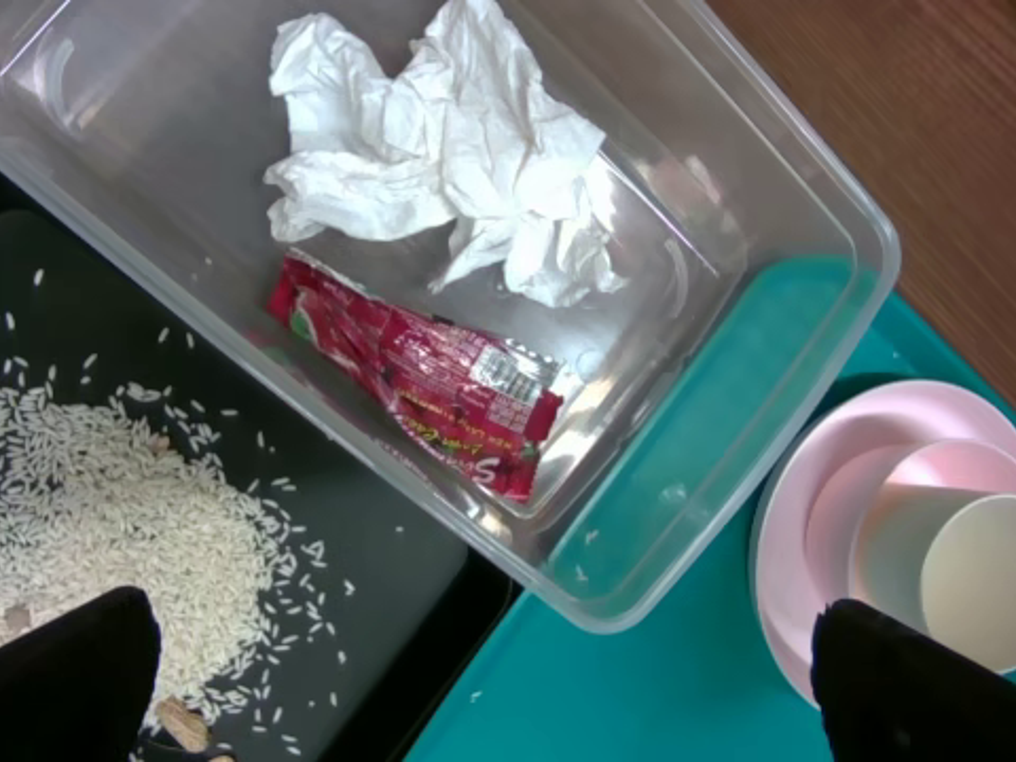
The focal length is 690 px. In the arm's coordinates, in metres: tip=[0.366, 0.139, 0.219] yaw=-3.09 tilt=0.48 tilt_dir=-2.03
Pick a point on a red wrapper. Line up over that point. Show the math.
Red wrapper: pixel (451, 377)
Spot straight below the gripper: (388, 470)
Error right in the image ≈ 0.035 m
Error up in the image ≈ 0.026 m
Image right, in the arm's axes = (cos(yaw), sin(yaw)) = (cos(-3.09), sin(-3.09)) = (-0.999, -0.052)
Image up, in the arm's axes = (-sin(yaw), cos(yaw)) = (0.052, -0.999)
Move = error right · image right + error up · image up = 0.035 · (-0.999, -0.052) + 0.026 · (0.052, -0.999) = (-0.034, -0.028) m
Goal = tip + move = (0.366, 0.139) + (-0.034, -0.028) = (0.332, 0.111) m
Length of the move = √((-0.034)² + (-0.028)²) = 0.044 m
Lined up before the move (within 0.02 m)? 0.044 ≥ 0.02, so no
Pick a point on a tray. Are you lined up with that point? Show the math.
Tray: pixel (667, 691)
Spot straight below the gripper: (388, 470)
Error right in the image ≈ 0.154 m
Error up in the image ≈ -0.136 m
Image right, in the arm's axes = (cos(yaw), sin(yaw)) = (cos(-3.09), sin(-3.09)) = (-0.999, -0.052)
Image up, in the arm's axes = (-sin(yaw), cos(yaw)) = (0.052, -0.999)
Move = error right · image right + error up · image up = 0.154 · (-0.999, -0.052) + (-0.136) · (0.052, -0.999) = (-0.161, 0.128) m
Goal = tip + move = (0.366, 0.139) + (-0.161, 0.128) = (0.205, 0.267) m
Length of the move = √((-0.161)² + 0.128²) = 0.206 m
Lined up (within 0.02 m)? 0.206 ≥ 0.02, so no
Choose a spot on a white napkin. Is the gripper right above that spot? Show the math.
White napkin: pixel (432, 147)
Spot straight below the gripper: (388, 470)
Error right in the image ≈ 0.021 m
Error up in the image ≈ 0.116 m
Image right, in the arm's axes = (cos(yaw), sin(yaw)) = (cos(-3.09), sin(-3.09)) = (-0.999, -0.052)
Image up, in the arm's axes = (-sin(yaw), cos(yaw)) = (0.052, -0.999)
Move = error right · image right + error up · image up = 0.021 · (-0.999, -0.052) + 0.116 · (0.052, -0.999) = (-0.015, -0.117) m
Goal = tip + move = (0.366, 0.139) + (-0.015, -0.117) = (0.351, 0.022) m
Length of the move = √((-0.015)² + (-0.117)²) = 0.118 m
Lined up (within 0.02 m)? 0.118 ≥ 0.02, so no
